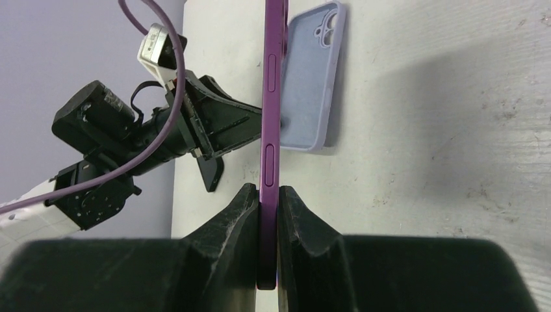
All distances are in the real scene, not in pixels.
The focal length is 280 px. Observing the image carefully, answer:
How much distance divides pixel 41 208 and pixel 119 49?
1.872 ft

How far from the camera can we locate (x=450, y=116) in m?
0.190

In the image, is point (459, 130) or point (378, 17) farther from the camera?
point (378, 17)

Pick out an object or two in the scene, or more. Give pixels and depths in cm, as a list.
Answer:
- case [312,84]: 31.0 cm
- phone [271,97]: 12.2 cm

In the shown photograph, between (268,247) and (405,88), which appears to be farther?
(405,88)

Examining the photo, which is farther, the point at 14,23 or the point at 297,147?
the point at 14,23

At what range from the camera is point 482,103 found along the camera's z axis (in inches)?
6.88

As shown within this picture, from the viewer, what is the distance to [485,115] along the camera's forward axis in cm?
17.3

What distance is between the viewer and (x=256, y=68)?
0.423 meters

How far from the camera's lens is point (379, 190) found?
0.767ft

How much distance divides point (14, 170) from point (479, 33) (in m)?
0.864

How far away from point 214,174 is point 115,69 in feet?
1.524

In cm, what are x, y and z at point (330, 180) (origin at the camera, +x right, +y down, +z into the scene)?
(5.7, 2.5, 28.3)

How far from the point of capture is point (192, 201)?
651mm

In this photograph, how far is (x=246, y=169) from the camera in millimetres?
432

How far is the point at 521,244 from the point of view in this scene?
155 millimetres

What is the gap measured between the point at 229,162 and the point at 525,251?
0.398 m

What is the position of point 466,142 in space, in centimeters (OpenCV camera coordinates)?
(12.6, -0.8, 18.1)
